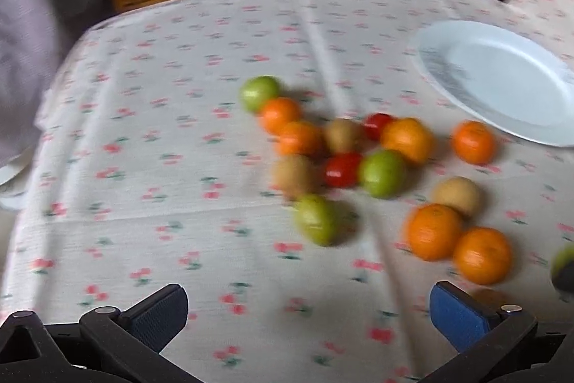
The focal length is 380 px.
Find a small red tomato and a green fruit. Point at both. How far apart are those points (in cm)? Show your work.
Small red tomato: pixel (343, 167), depth ≈ 23.2 cm
Green fruit: pixel (382, 172), depth ≈ 22.2 cm
Gap across the image ≈ 2.3 cm
Depth gap = 23.2 − 22.2 = 1.0 cm
Total distance = √(gap across the image² + depth gap²) = √(2.3² + 1.0²) = 2.5 cm
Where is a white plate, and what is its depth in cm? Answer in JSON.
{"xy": [493, 72], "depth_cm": 33.8}
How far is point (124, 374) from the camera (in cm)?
6.8
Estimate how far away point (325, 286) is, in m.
0.198
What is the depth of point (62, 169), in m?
0.238
